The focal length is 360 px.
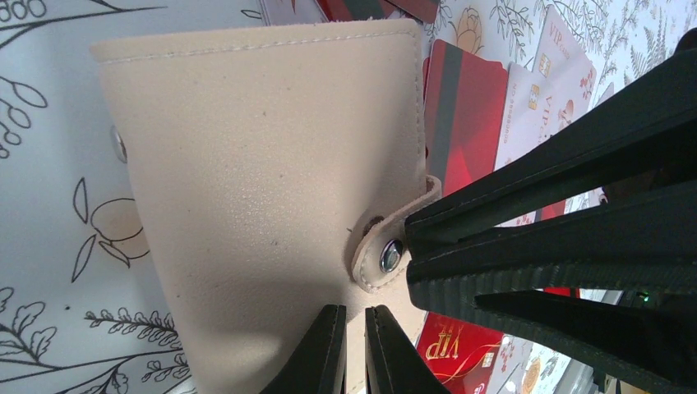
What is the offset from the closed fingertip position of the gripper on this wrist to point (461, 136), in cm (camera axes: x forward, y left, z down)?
(4.5, -4.2, -5.8)

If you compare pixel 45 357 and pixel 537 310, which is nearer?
pixel 45 357

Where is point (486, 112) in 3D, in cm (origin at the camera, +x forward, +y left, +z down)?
(14.9, -5.7, -3.5)

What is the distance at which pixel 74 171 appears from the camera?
64 millimetres

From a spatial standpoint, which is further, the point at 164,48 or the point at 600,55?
the point at 600,55

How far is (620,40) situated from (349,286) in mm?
276

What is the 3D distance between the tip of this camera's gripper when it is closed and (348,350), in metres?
0.013

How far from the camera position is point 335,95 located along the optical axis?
0.076 meters

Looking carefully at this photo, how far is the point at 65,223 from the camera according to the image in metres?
0.065

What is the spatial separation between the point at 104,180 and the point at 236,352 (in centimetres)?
4.4

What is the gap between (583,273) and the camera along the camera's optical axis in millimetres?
66

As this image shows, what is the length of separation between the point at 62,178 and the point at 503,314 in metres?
0.097

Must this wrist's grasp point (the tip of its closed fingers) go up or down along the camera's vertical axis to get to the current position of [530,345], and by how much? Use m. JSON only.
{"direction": "down", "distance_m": 0.068}

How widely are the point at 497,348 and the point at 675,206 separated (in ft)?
0.555

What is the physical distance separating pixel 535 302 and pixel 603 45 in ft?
0.723

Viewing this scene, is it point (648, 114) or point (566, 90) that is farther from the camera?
point (566, 90)

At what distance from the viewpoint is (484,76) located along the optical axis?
0.472 feet

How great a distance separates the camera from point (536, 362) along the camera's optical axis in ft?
0.836

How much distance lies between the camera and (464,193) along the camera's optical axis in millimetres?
90

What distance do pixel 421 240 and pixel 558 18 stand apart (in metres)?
0.158

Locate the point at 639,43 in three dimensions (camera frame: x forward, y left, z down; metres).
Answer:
(0.275, -0.226, -0.119)

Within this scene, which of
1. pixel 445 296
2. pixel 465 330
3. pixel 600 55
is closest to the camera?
pixel 445 296

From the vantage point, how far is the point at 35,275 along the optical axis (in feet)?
0.208

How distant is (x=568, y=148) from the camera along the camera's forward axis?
0.080m

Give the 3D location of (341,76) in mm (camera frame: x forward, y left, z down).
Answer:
(76, 2, -26)

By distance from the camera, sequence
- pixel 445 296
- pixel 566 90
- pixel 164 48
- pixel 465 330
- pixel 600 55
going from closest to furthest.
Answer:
pixel 164 48, pixel 445 296, pixel 465 330, pixel 566 90, pixel 600 55

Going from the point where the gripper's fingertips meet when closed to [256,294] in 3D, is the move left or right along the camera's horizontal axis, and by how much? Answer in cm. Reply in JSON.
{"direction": "left", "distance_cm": 2.2}
